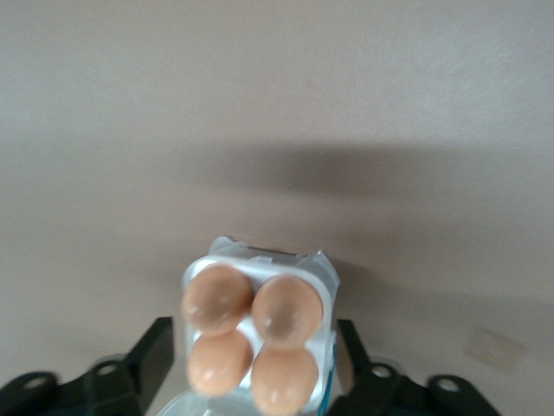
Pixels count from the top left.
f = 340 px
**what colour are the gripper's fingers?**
the gripper's fingers are black.

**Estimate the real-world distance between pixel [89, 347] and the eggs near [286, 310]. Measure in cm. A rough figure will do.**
25 centimeters

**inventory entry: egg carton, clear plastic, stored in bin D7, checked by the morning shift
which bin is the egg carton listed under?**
the egg carton is listed under bin D7.

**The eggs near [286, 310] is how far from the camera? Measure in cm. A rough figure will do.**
18 centimeters

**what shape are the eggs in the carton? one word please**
oval

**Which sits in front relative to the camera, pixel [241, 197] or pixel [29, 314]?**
Pixel [241, 197]

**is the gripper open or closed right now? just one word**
open

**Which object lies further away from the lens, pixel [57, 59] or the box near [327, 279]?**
Pixel [57, 59]

